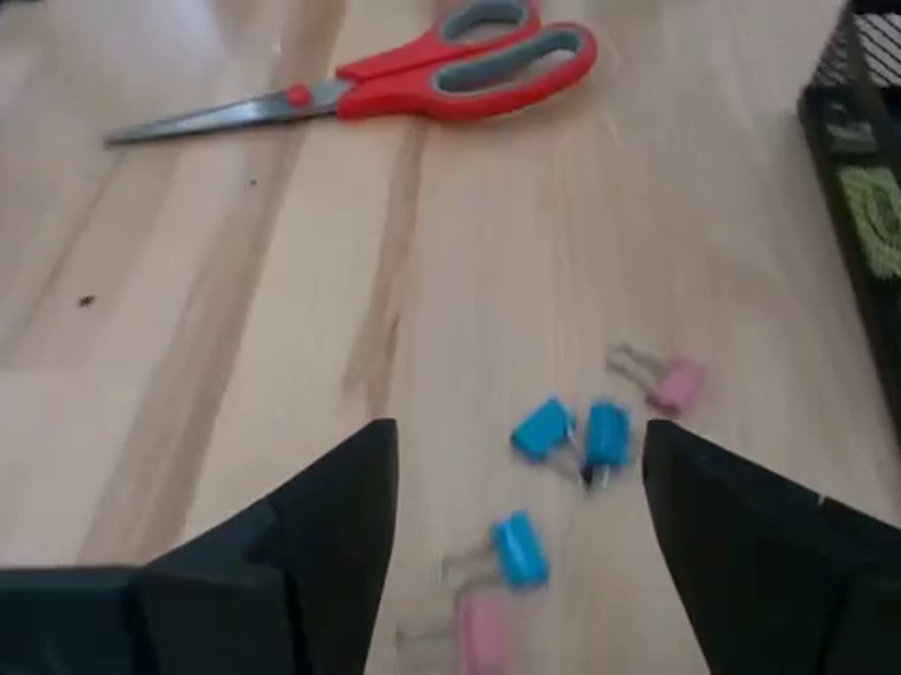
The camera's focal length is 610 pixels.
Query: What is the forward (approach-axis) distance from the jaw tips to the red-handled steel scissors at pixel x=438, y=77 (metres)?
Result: Approx. 0.155 metres
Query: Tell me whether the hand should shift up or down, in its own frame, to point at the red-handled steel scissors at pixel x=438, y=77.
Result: Up
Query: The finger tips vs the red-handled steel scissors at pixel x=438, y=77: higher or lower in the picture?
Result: Lower
